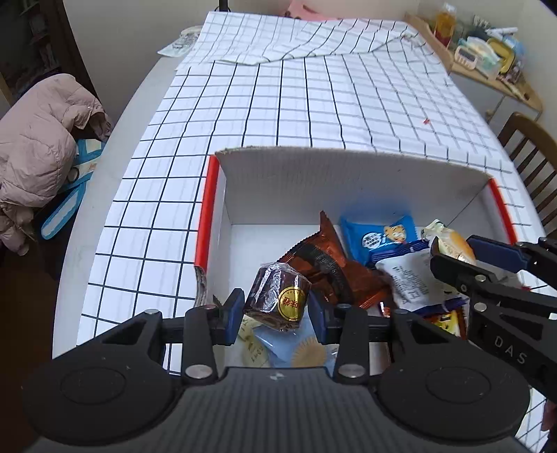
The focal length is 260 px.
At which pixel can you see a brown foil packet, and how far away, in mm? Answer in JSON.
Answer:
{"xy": [327, 261], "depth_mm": 202}

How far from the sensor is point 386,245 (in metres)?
0.233

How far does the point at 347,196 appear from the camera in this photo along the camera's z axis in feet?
0.787

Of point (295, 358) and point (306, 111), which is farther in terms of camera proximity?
point (306, 111)

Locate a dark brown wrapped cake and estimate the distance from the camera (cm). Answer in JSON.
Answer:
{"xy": [277, 296], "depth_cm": 14.1}

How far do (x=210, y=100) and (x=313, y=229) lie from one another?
0.291m

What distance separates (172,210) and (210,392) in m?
0.270

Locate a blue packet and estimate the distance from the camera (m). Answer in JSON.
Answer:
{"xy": [379, 237], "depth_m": 0.239}

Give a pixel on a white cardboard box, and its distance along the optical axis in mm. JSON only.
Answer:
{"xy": [313, 174], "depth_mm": 217}

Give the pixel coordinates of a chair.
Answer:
(533, 157)

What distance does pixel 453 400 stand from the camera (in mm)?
40

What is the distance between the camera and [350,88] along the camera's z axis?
428 mm

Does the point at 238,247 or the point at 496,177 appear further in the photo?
the point at 496,177

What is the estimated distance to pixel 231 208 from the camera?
0.837 ft

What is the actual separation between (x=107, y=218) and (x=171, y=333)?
0.267 m

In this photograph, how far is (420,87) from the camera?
0.460 m

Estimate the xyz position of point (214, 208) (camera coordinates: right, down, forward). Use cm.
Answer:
(-4.3, -1.7, 17.9)

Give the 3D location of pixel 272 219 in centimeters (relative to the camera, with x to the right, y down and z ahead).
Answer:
(-0.4, -1.3, 27.4)

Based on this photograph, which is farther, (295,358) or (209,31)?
(209,31)

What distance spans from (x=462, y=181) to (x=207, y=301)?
0.256m

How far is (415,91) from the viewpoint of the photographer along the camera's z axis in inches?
17.65

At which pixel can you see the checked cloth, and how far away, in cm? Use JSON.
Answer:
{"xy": [313, 105], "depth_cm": 39.3}

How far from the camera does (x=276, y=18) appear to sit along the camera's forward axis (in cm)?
55.1
